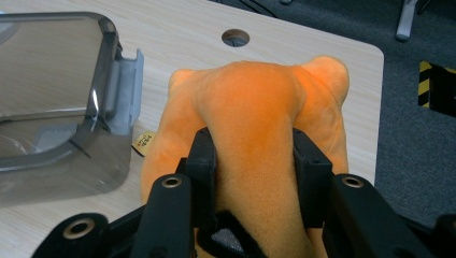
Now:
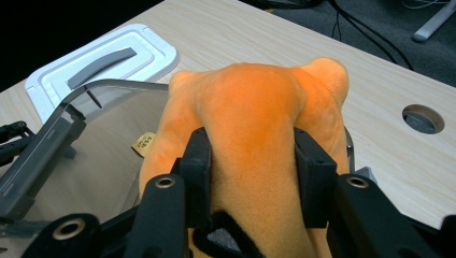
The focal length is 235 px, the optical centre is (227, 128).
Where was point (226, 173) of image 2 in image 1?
moved
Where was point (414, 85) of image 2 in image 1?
[231, 16]
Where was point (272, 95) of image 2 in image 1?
moved
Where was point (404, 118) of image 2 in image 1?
[225, 40]
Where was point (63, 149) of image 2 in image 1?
moved
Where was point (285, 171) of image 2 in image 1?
moved
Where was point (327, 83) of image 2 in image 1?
moved
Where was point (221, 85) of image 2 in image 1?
moved
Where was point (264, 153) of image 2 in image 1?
moved
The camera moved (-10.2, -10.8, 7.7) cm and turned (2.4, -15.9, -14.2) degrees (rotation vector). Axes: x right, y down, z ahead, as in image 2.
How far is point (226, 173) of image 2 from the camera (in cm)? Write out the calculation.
Same point in image 1: it moved, so can't triangulate
Estimated depth ≈ 8.0 cm
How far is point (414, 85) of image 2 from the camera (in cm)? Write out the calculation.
Same point in image 1: (231, 16)
Lens distortion: small
Corrected for the turn = (231, 16) rotated by (-2.4, 15.9, 14.2) degrees = (325, 34)
Disparity in x = 325 − 414 = -89 px
Pixels from centre = 325 − 227 = 98 px
Depth = (focal length × move right − pixels from centre × move ahead) ÷ disparity = (235 × (-10.2) − 98 × 7.7) ÷ (-89) = (-2397 − 754.6) ÷ (-89) = -3151.6 ÷ (-89) = 35.4 cm
